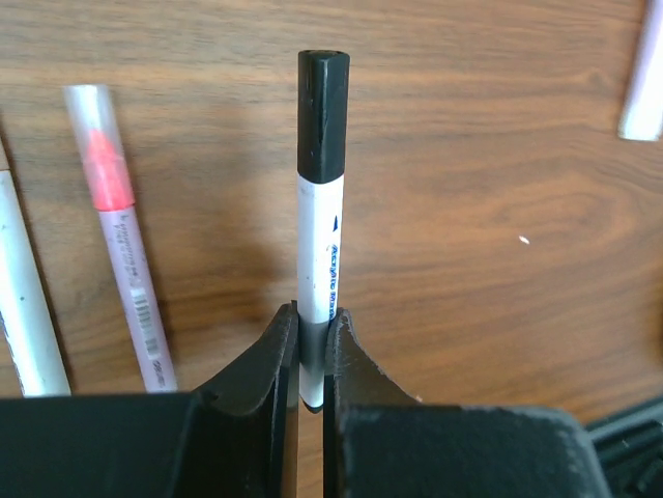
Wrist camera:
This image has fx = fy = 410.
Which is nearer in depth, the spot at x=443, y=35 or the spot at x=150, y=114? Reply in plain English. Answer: The spot at x=150, y=114 is nearer.
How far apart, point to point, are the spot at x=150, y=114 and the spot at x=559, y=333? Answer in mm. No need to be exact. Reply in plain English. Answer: About 278 mm, straight-line.
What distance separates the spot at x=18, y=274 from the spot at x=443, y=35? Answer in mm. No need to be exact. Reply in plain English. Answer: That's roughly 191 mm.
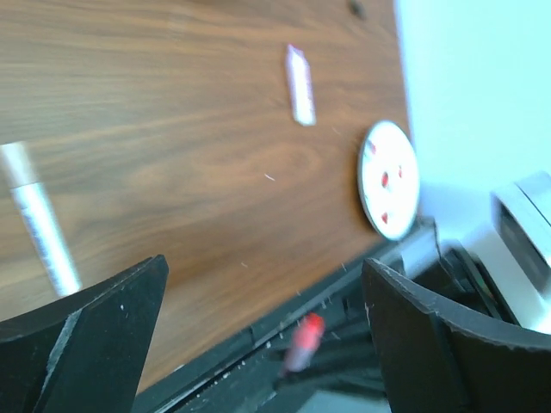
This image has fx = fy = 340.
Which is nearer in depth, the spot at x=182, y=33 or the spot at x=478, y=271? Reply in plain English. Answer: The spot at x=478, y=271 is nearer.
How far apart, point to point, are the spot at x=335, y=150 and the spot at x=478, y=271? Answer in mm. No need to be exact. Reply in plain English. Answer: About 366 mm, straight-line.
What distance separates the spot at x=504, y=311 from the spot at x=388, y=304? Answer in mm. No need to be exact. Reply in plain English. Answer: That's roughly 90 mm.
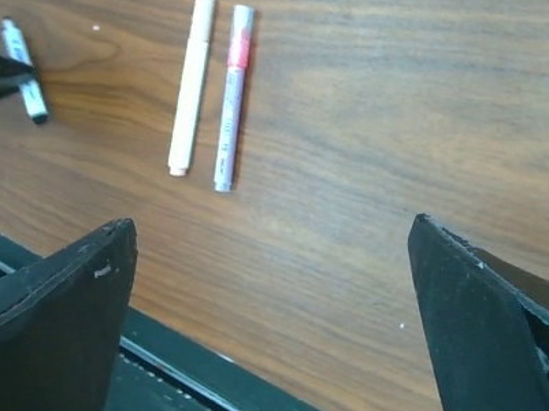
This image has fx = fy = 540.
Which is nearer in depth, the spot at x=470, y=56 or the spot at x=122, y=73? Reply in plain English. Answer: The spot at x=470, y=56 is nearer.
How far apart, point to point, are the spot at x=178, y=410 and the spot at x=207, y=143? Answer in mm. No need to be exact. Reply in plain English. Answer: About 188 mm, straight-line.
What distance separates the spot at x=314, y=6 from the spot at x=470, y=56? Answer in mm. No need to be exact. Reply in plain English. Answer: That's roughly 99 mm.
